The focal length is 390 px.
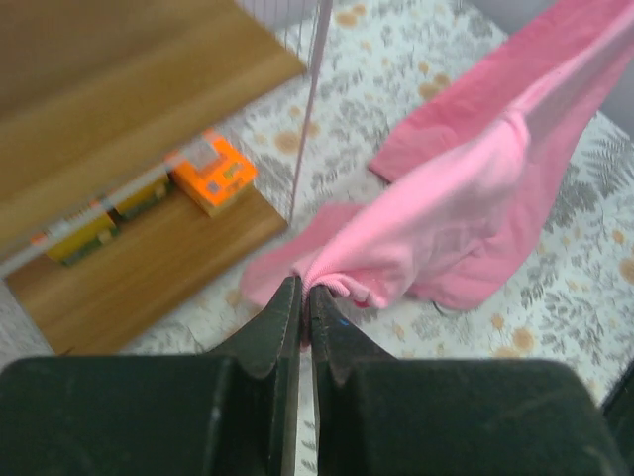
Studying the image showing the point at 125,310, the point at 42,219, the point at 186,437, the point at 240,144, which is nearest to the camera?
the point at 186,437

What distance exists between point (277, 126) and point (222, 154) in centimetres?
13.5

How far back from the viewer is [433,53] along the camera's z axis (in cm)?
67.7

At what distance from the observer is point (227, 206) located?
1.609ft

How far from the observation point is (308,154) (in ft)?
1.82

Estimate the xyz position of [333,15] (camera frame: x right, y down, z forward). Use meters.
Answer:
(0.043, -0.399, 0.680)

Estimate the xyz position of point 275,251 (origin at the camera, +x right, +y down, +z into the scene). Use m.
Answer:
(-0.041, 0.012, 0.485)

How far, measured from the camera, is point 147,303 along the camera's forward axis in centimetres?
43.1

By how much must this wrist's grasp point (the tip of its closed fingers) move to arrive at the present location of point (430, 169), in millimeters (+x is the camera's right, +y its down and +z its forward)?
(67, -57, 62)

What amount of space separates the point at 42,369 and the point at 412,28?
2.625ft

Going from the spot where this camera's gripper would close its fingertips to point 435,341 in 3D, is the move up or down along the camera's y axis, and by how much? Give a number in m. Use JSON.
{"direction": "down", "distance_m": 0.104}

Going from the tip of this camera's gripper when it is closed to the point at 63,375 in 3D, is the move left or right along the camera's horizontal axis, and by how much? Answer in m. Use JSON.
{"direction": "left", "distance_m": 0.020}

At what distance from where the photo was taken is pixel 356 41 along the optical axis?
661 millimetres

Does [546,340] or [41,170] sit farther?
[546,340]

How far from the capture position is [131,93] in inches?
9.89

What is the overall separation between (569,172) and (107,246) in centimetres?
67.9

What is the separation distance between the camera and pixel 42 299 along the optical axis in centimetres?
41.6

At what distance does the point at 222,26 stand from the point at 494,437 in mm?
317

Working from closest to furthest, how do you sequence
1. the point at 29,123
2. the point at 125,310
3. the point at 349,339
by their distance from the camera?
the point at 349,339
the point at 29,123
the point at 125,310

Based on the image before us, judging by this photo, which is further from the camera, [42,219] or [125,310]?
[125,310]

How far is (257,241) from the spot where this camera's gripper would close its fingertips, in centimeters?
33.6

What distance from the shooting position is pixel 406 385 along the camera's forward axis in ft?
0.12

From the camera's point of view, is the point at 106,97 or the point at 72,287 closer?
the point at 106,97

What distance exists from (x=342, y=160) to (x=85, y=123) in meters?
0.37

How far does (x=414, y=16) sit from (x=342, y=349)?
0.79m

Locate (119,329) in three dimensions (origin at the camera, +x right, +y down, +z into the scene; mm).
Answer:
(-205, 95, 417)

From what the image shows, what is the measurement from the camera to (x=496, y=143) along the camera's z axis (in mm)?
226
